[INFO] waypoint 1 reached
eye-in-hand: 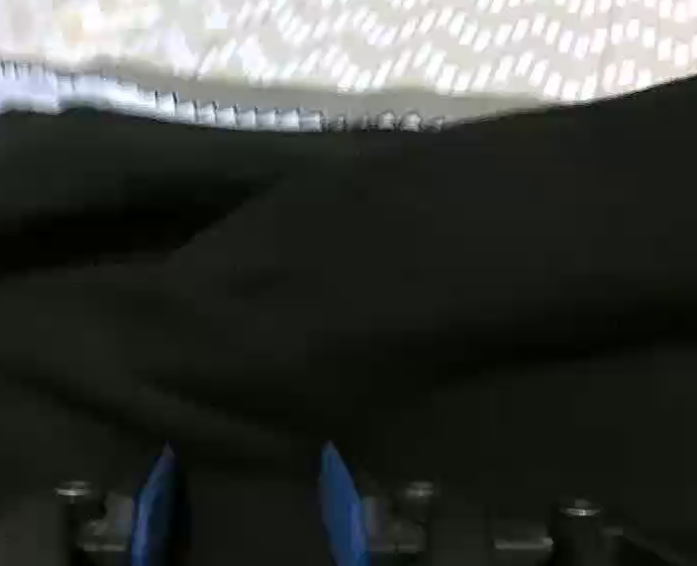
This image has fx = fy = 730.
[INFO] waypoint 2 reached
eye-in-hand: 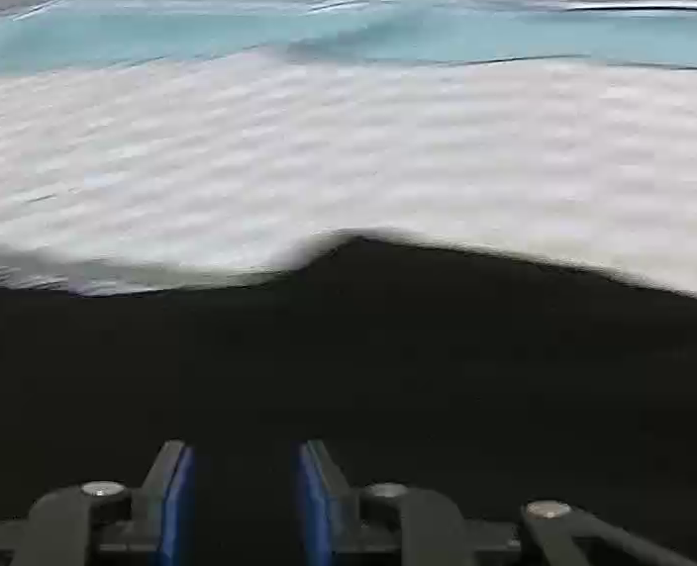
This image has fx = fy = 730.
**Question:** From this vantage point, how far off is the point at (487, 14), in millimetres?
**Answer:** ~561 millimetres.

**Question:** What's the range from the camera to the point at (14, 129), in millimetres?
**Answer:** ~532 millimetres.

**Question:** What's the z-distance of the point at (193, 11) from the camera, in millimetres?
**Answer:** ~639 millimetres.

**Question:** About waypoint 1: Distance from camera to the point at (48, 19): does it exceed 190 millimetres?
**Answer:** Yep.

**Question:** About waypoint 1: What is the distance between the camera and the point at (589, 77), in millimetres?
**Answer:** ~304 millimetres.

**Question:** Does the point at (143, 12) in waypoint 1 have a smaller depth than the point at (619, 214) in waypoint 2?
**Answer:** Nope.

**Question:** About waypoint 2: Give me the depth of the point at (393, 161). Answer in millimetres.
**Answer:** ~432 millimetres.

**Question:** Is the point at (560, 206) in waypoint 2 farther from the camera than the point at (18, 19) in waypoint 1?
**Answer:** Nope.

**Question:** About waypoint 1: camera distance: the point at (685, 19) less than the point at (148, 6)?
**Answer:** Yep.

